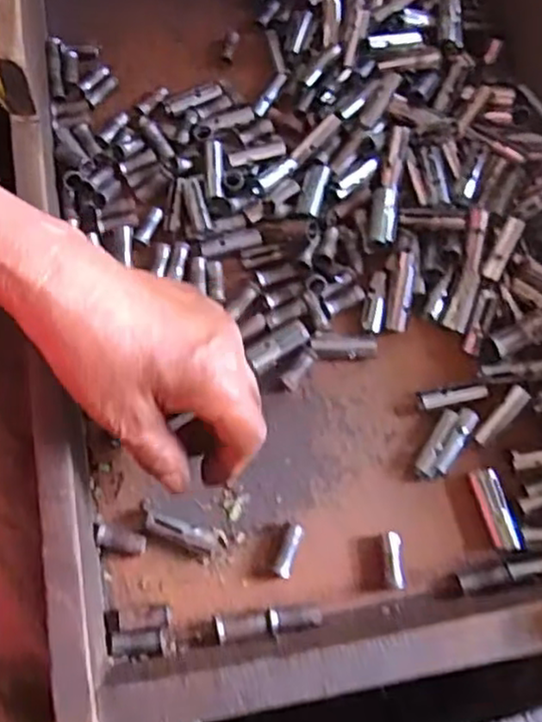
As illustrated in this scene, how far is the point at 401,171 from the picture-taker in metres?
0.40

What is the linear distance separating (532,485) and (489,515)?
0.092ft

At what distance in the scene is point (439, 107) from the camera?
1.338 feet

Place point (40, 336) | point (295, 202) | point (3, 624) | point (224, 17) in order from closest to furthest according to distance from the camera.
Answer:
point (40, 336)
point (3, 624)
point (295, 202)
point (224, 17)

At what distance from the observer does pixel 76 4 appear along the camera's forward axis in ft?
1.46

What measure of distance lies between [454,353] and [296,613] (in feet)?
0.52

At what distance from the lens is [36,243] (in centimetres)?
28.1

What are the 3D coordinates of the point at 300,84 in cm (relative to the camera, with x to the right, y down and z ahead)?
(1.9, -18.2, 42.3)

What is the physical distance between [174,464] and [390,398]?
0.439 feet

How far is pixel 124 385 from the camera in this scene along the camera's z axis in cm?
28.9

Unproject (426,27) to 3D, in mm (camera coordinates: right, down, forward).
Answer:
(100, -214, 412)

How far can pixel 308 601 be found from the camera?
1.216ft

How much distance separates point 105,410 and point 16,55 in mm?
201

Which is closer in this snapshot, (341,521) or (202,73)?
(341,521)

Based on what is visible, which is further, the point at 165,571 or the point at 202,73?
the point at 202,73

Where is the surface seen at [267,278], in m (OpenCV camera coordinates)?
(-0.003, -0.051, 0.401)

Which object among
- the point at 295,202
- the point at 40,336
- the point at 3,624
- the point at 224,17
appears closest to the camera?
the point at 40,336

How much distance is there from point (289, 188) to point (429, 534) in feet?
0.67

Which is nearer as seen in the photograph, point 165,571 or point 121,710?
point 121,710

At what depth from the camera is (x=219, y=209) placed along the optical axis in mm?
404

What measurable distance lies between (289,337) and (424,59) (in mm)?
192

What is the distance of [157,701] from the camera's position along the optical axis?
1.007 feet

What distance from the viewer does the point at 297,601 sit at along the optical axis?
37.0 cm
